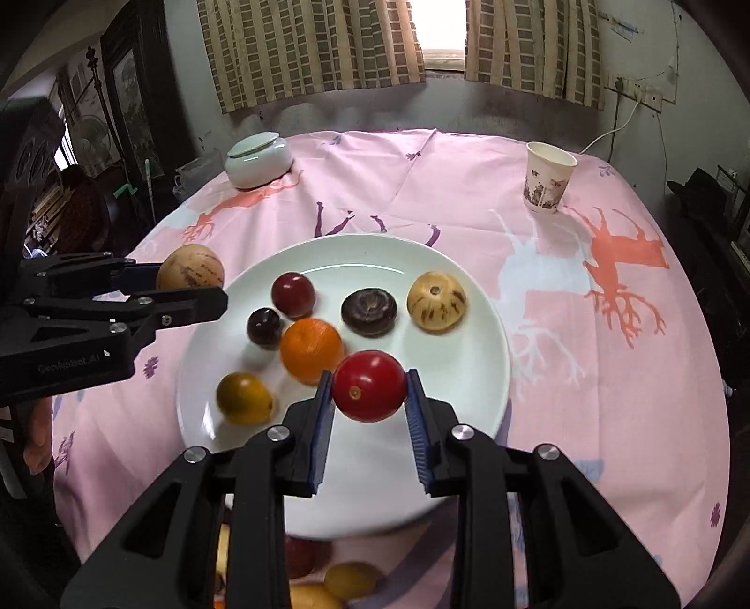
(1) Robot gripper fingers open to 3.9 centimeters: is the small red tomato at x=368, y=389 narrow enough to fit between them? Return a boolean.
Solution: True
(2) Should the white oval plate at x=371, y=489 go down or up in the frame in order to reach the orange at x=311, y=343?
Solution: Up
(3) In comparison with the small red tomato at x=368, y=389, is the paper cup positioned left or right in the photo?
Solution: Right
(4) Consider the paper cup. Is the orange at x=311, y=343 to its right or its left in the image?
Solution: Left
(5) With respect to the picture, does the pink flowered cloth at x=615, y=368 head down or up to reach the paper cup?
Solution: Up
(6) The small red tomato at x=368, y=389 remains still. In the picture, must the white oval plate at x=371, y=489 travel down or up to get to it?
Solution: Up
